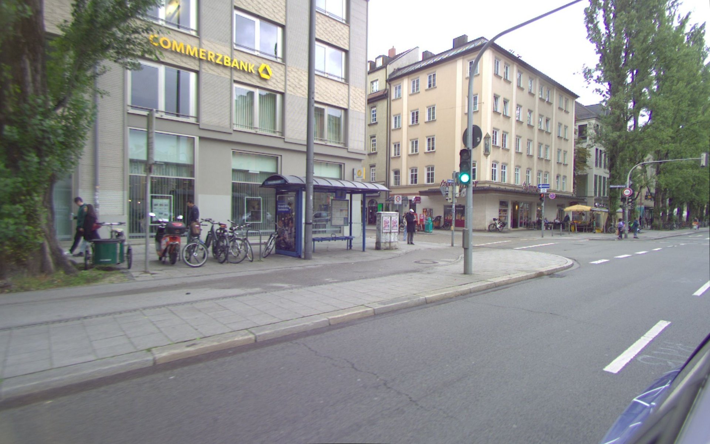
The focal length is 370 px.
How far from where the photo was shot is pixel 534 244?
19873mm

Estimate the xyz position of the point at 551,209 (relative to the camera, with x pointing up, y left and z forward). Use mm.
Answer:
(881, -22438, 40920)

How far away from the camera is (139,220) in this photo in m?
16.9

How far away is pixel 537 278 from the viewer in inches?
377

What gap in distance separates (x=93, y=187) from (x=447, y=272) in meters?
13.1

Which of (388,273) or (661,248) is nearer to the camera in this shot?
(388,273)

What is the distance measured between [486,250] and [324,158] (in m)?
9.95

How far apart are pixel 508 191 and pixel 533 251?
17376mm

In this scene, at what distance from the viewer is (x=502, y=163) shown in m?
33.7

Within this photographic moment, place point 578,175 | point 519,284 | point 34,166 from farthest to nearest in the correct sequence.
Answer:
1. point 578,175
2. point 519,284
3. point 34,166

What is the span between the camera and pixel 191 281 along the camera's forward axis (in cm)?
769

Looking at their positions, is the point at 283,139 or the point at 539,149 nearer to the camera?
the point at 283,139

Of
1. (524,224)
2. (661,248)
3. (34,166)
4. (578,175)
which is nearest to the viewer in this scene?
(34,166)

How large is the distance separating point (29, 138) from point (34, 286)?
2.62 metres

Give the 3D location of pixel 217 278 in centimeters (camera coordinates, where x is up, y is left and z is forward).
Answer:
(-127, 290, 806)

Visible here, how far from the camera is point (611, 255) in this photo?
14418mm

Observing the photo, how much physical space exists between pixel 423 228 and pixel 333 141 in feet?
45.8

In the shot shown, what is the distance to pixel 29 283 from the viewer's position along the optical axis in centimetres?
672

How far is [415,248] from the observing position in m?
16.2

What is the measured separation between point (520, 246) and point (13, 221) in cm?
1912

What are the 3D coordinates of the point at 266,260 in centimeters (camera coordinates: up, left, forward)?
(-121, 247, 1087)

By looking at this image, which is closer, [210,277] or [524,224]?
[210,277]

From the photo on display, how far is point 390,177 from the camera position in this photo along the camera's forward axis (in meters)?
40.9
